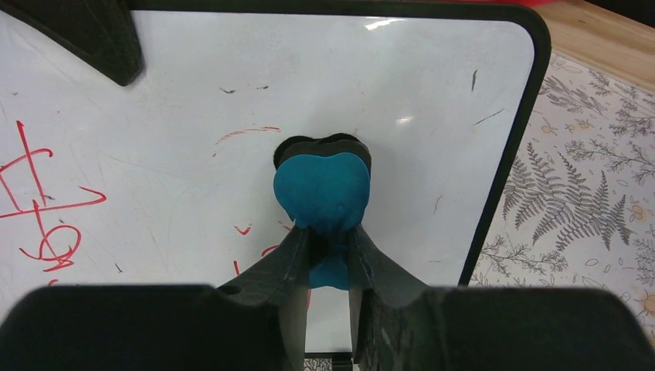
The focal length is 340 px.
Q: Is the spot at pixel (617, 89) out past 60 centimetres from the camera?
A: nope
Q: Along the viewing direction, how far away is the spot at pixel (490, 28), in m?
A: 0.126 metres
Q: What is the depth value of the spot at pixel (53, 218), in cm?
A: 16.1 centimetres
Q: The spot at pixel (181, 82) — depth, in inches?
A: 5.2 inches
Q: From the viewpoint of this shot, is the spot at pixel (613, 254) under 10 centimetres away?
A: nope
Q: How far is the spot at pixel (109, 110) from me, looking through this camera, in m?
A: 0.136 metres
